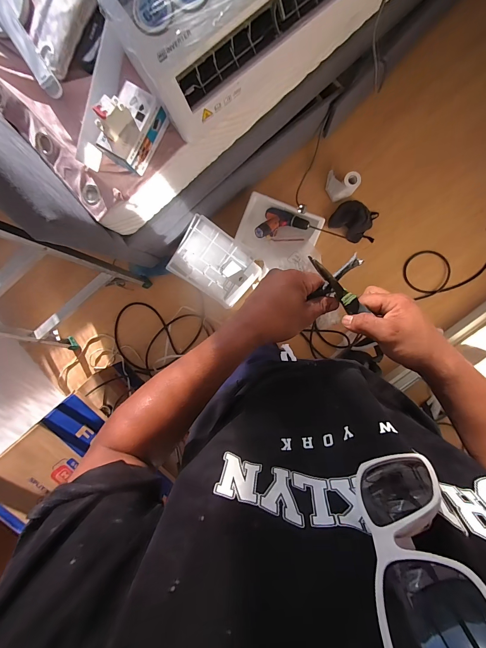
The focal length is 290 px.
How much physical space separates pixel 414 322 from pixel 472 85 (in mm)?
1490

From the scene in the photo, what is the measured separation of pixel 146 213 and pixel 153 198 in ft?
0.181

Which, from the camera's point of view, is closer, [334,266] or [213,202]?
[213,202]

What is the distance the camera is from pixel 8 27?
2.443 feet

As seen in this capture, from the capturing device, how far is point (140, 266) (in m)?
1.316

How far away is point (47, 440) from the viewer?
83.9 cm

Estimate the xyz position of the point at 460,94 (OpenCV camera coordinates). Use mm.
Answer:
(903, -951, 1215)

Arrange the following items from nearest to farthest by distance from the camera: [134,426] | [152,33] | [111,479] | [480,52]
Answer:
[111,479] → [134,426] → [152,33] → [480,52]

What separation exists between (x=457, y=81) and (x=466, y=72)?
40 mm

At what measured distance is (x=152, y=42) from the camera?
0.600 metres

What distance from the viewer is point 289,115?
1.054m

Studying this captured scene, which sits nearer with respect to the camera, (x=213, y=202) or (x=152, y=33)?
(x=152, y=33)

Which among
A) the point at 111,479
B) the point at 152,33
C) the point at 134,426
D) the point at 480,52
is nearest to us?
the point at 111,479

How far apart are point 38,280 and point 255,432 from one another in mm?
1315

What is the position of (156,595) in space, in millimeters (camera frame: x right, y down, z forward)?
(-51, 160, 173)

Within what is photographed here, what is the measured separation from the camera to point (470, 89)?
120.4 centimetres

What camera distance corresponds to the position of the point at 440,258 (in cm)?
129.4

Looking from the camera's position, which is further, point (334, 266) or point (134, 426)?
point (334, 266)

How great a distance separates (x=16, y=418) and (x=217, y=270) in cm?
103.2

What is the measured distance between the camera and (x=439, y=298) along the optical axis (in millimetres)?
1337

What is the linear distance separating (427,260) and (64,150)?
4.626 ft

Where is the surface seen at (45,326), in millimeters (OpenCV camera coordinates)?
(-825, 11, 1223)

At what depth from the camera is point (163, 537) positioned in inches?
8.18
